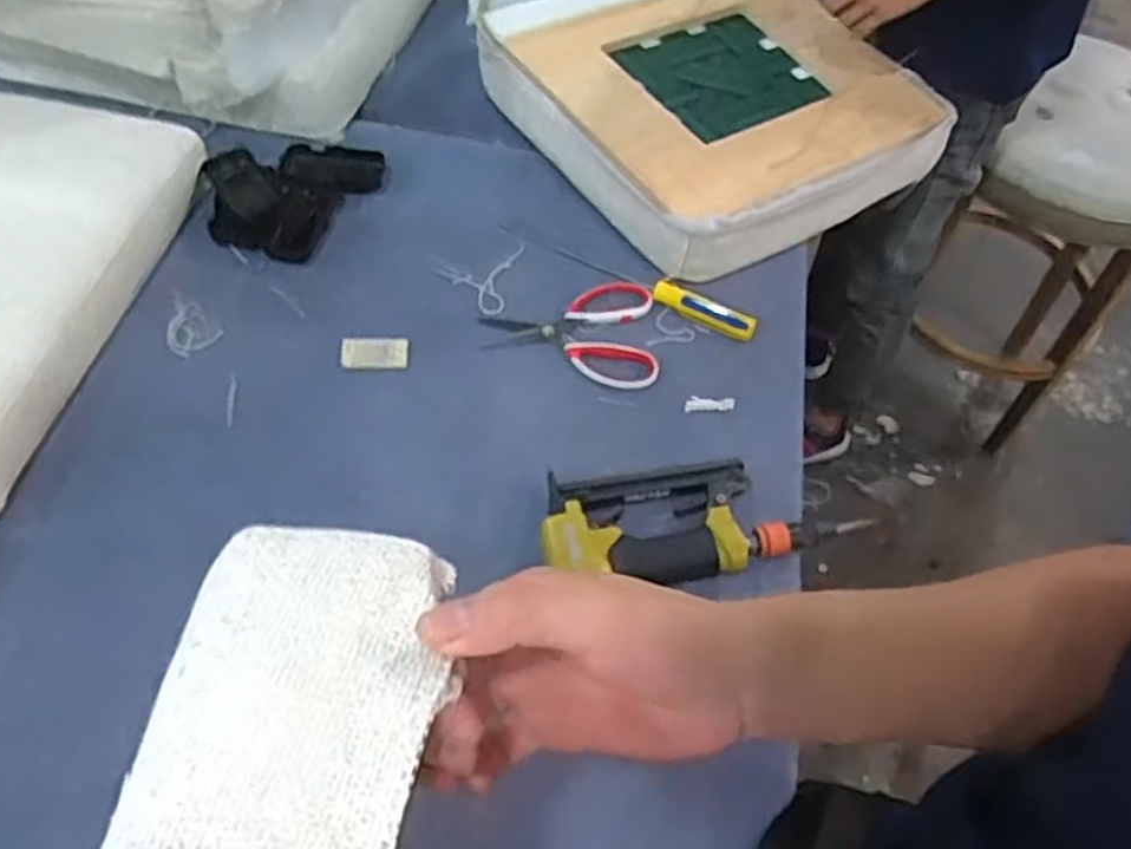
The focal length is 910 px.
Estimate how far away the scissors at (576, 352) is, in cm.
93.9
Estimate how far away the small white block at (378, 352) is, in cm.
88.8
